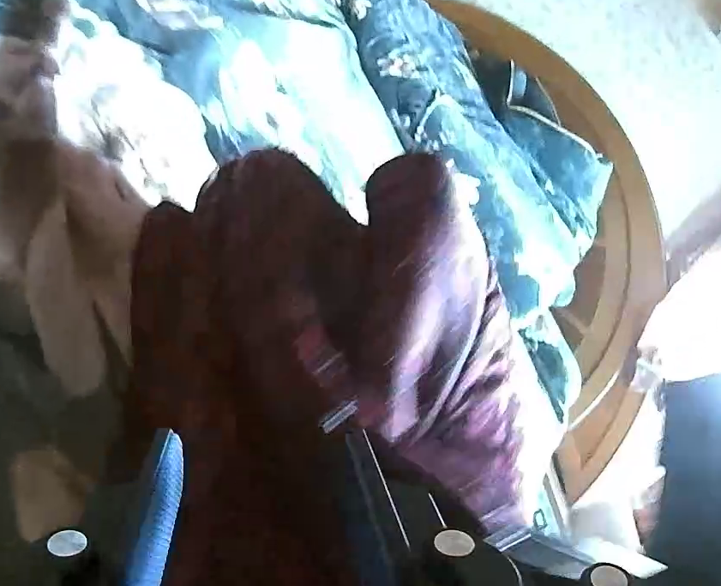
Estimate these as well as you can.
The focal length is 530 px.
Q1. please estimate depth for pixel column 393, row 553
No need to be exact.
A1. Approximately 0.08 metres.

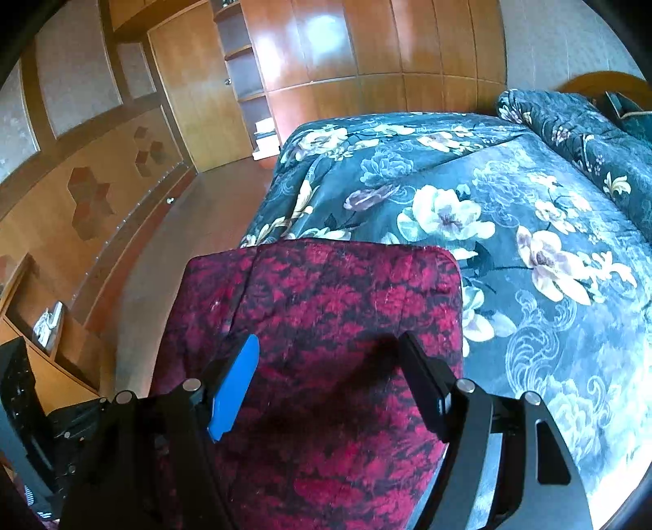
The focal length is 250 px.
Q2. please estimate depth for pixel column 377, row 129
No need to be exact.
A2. Approximately 0.76 metres.

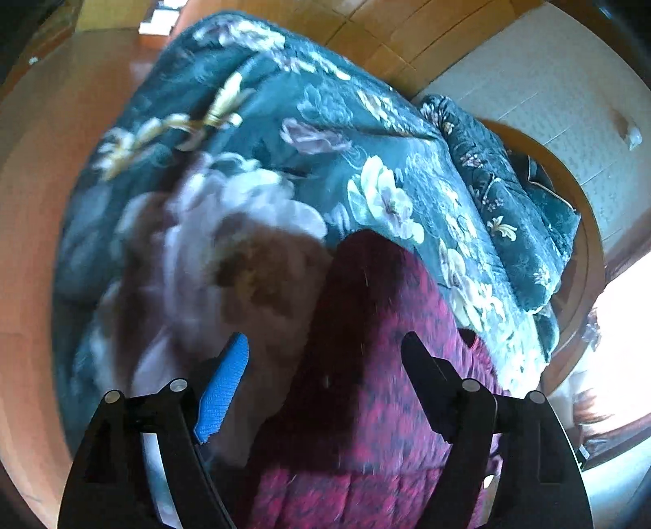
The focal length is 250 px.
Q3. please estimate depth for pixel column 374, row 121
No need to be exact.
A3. Approximately 0.50 metres.

